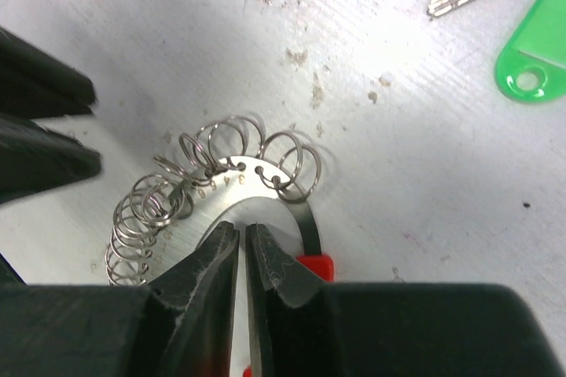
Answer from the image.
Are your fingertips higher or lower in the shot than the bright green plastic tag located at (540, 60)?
lower
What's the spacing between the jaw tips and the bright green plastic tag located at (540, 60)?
about 118 mm
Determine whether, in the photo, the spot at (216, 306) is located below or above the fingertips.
below
